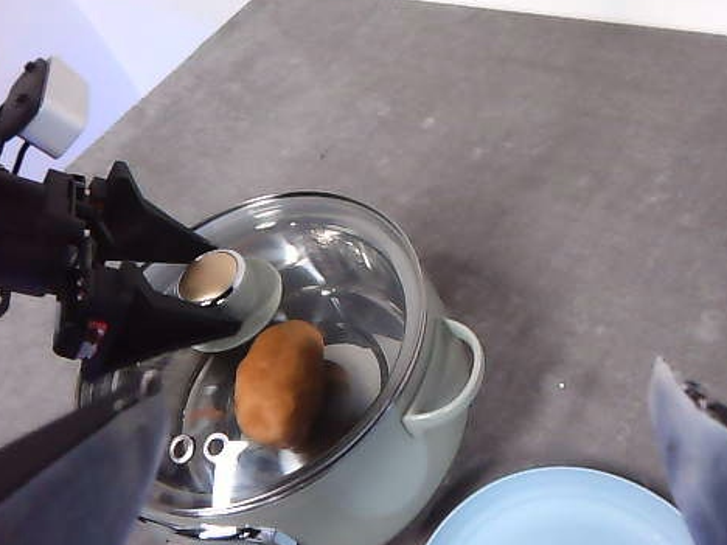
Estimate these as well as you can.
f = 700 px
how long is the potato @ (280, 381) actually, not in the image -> Maybe 8.9 centimeters.
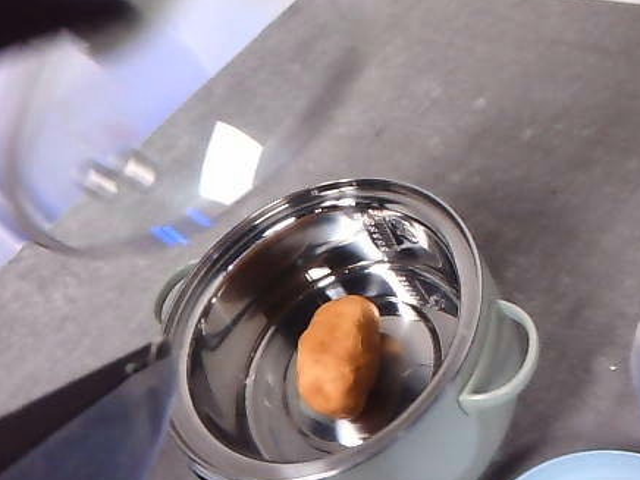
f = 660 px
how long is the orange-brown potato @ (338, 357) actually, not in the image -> Maybe 8.9 centimeters.
